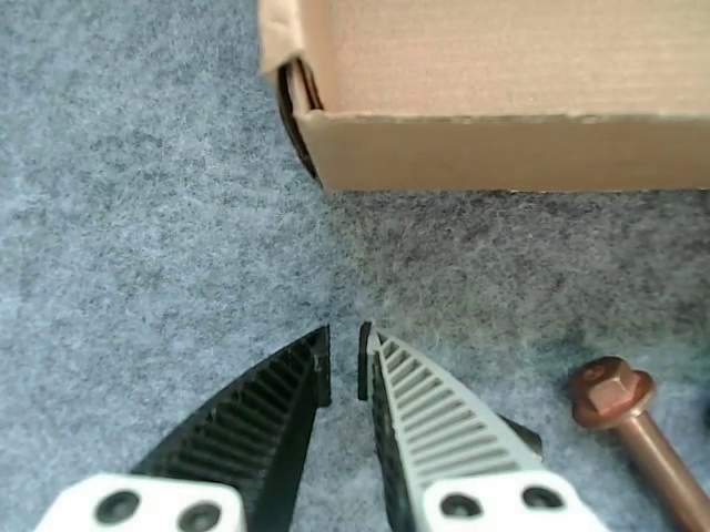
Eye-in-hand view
Q1. distance from camera to the spot at pixel column 500, row 442, in cm?
A1. 8.6 centimeters

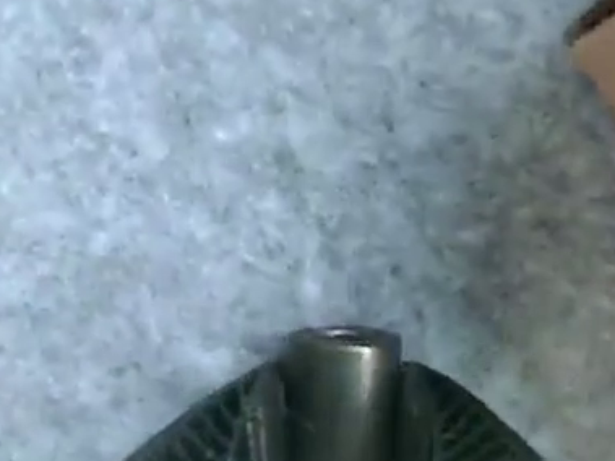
Q2. distance from camera to the dark sleeve @ column 336, row 439, in cm?
A2. 11.6 centimeters

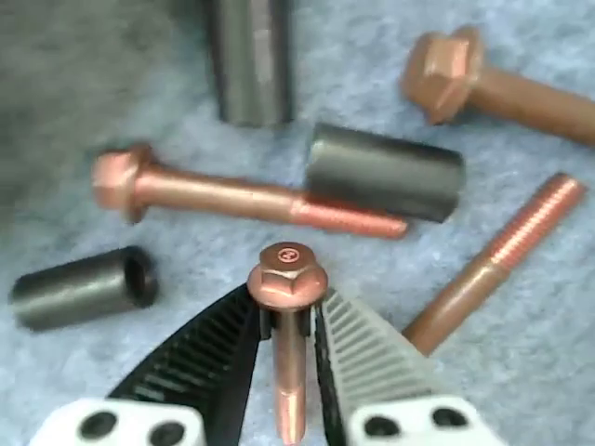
Q3. distance from camera to the long bolt @ column 214, row 193, in cm?
A3. 9.7 centimeters

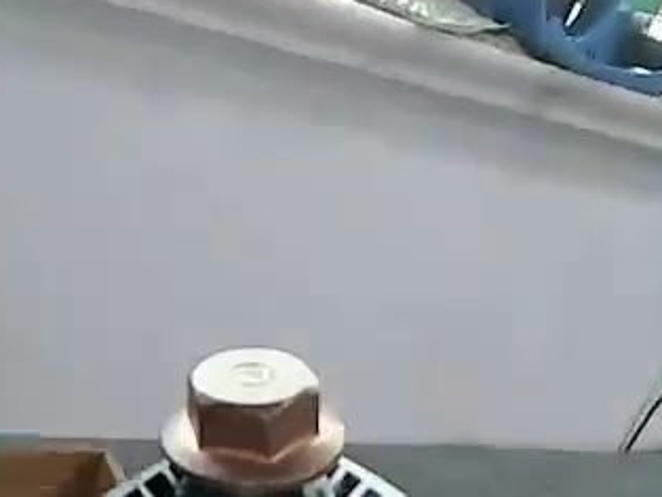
Q4. distance from camera to the spot at pixel column 616, row 319, in cm?
A4. 70.8 centimeters

